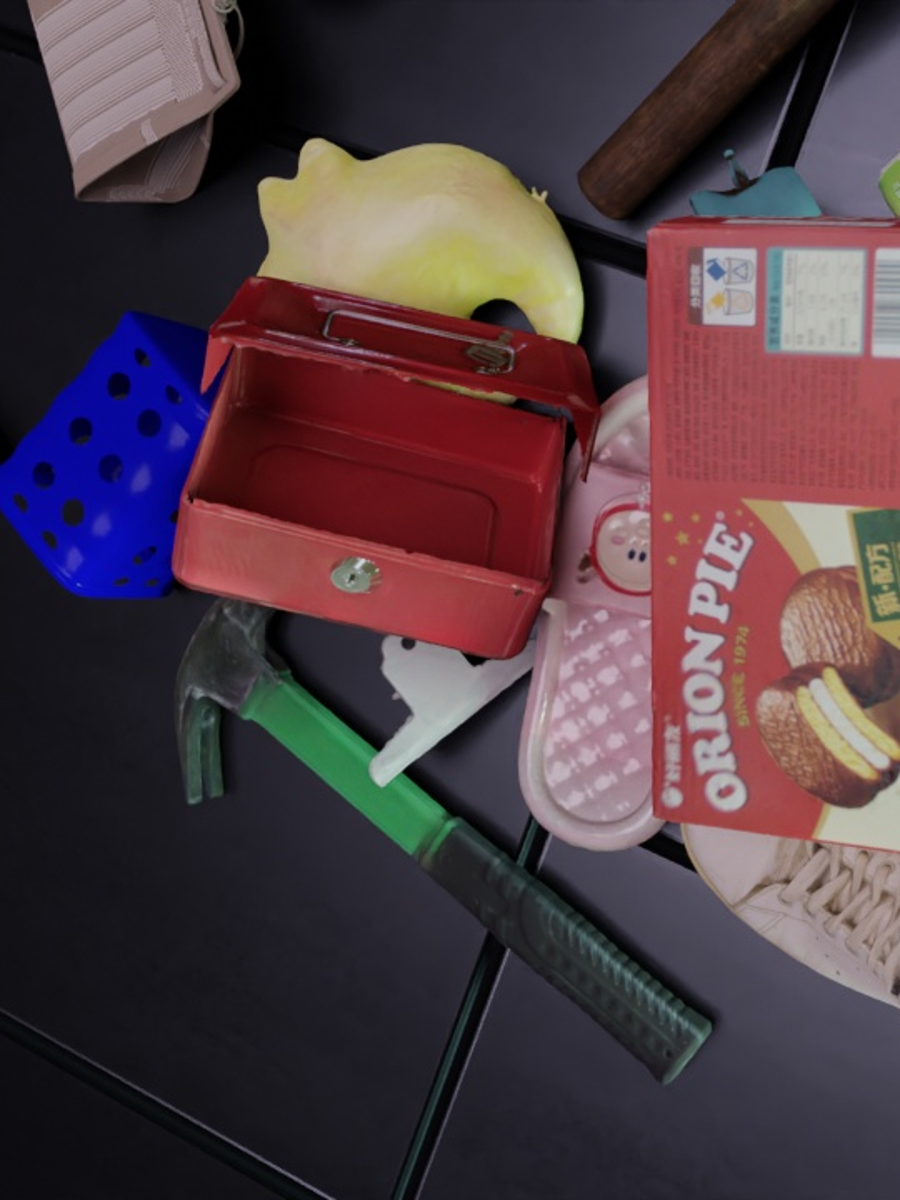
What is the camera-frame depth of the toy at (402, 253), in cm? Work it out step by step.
Opposite edges: (258, 191), (576, 259)
Actual size across the line of sight ~ 15.2 cm
Size in pixels = sqrt((576 - 258)**2 + (259 - 191)**2) = 325 px
Focal length ~ 1530 px
Distance = focal length * actual size / size in pixels = 1530 * 15.2 / 325 = 71.6 cm
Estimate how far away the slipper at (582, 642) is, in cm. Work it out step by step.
Opposite edges: (609, 398), (627, 849)
Actual size across the line of sight ~ 20.3 cm
Size in pixels = sqrt((627 - 609)**2 + (849 - 398)**2) = 451 px
Distance = focal length * actual size / size in pixels = 1530 * 20.3 / 451 = 68.9 cm
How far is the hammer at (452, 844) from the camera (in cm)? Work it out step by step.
Opposite edges: (193, 635), (668, 1083)
Actual size across the line of sight ~ 31.5 cm
Size in pixels = sqrt((668 - 193)**2 + (1083 - 635)**2) = 653 px
Distance = focal length * actual size / size in pixels = 1530 * 31.5 / 653 = 73.8 cm
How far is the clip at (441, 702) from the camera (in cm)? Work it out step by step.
Opposite edges: (381, 667), (532, 667)
Actual size across the line of sight ~ 7.1 cm
Size in pixels = 532 - 381 = 151 px
Distance = focal length * actual size / size in pixels = 1530 * 7.1 / 151 = 71.9 cm
